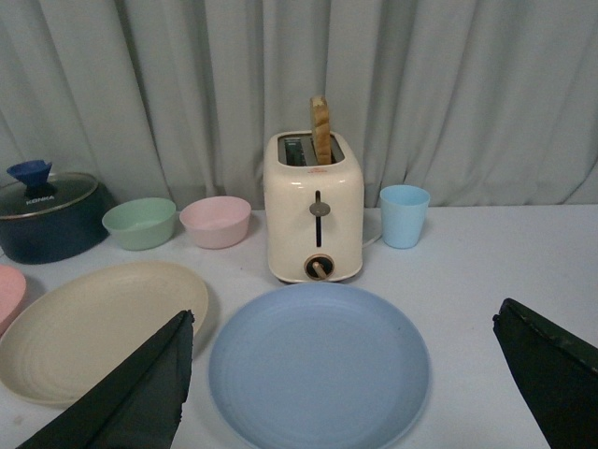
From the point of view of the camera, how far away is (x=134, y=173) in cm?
66.7

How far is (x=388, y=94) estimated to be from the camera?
599mm

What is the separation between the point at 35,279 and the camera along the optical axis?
1.822ft

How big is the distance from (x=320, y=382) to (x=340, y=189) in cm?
21.8

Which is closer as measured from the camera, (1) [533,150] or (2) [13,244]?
(2) [13,244]

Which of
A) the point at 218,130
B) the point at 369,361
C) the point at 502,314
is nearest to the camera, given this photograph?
the point at 502,314

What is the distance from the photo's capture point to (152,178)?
2.212ft

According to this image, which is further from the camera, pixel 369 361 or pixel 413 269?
pixel 413 269

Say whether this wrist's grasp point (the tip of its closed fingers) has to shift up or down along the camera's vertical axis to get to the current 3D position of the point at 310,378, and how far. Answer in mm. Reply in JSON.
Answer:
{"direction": "down", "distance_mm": 133}

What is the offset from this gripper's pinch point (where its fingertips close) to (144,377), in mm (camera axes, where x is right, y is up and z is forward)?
(-40, -8, -23)

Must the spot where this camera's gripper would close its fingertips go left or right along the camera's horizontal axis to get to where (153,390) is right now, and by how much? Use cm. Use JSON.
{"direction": "left", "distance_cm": 3.9}

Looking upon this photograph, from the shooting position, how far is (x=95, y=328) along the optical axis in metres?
0.46

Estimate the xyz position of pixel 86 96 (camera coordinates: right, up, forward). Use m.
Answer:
(-0.337, 0.209, 0.583)

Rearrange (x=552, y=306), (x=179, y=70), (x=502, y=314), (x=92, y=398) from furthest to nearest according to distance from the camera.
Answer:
(x=179, y=70), (x=552, y=306), (x=502, y=314), (x=92, y=398)

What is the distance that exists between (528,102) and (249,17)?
455mm

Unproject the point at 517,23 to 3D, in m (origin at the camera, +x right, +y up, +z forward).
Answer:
(0.317, 0.299, 0.536)

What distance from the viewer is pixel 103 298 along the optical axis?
503 millimetres

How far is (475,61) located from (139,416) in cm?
64.2

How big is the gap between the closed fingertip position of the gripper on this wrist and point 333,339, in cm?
34.6

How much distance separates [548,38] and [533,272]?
1.123 feet

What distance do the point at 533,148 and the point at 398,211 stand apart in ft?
0.94

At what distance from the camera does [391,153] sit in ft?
2.12

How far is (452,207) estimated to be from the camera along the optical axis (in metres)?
0.71

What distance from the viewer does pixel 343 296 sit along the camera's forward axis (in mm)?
472

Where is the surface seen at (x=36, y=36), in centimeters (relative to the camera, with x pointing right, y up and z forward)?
(-38.8, 28.5, 54.4)

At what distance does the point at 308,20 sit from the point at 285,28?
1.40 inches

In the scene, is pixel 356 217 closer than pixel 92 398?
No
